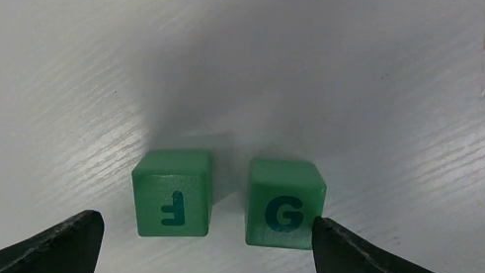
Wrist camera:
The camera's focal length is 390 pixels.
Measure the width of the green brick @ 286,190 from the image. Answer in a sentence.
The width of the green brick @ 286,190 is 2.9 centimeters.
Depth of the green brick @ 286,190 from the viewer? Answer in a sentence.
Along the camera's viewing axis, the green brick @ 286,190 is 15.1 centimeters out.
